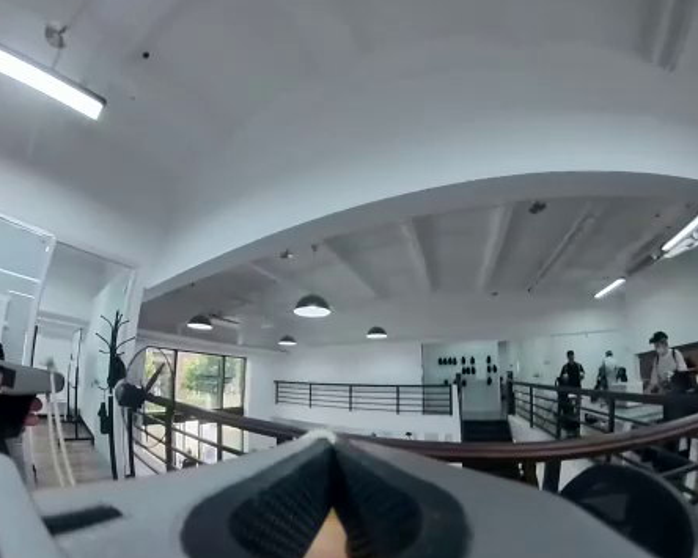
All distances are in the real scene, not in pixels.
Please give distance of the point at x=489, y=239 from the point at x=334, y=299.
Somewhere around 4.27 m.

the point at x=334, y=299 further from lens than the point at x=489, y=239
Yes.

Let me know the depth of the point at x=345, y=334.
6.77 m.

